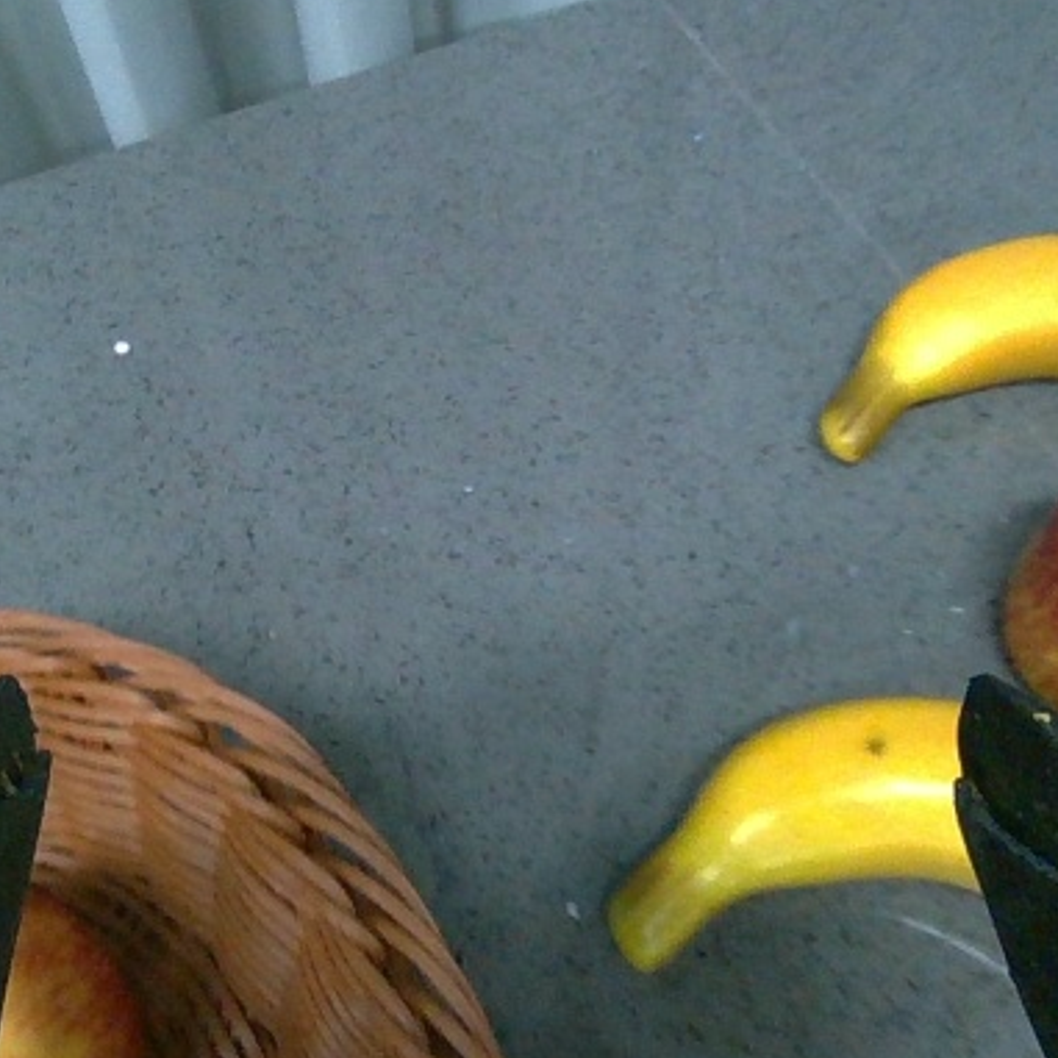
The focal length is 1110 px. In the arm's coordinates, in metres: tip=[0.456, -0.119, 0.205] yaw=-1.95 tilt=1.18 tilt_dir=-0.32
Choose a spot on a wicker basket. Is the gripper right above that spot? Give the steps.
Wicker basket: pixel (279, 945)
Going straight down, the gripper lands at: (500, 1050)
Offset right in the image ≈ -0.042 m
Offset up in the image ≈ 0.011 m
Image right, in the arm's axes = (cos(yaw), sin(yaw)) = (cos(-1.95), sin(-1.95)) = (-0.370, -0.929)
Image up, in the arm's axes = (-sin(yaw), cos(yaw)) = (0.929, -0.370)
Move = offset right * image right + offset up * image up = -0.042 * (-0.370, -0.929) + 0.011 * (0.929, -0.370) = (0.026, 0.035) m
Target = tip + move = (0.456, -0.119) + (0.026, 0.035) = (0.482, -0.084) m
Length of the move = sqrt(0.026^2 + 0.035^2) = 0.044 m
Lined up (within 0.02 m)? 0.044 >= 0.02, so no
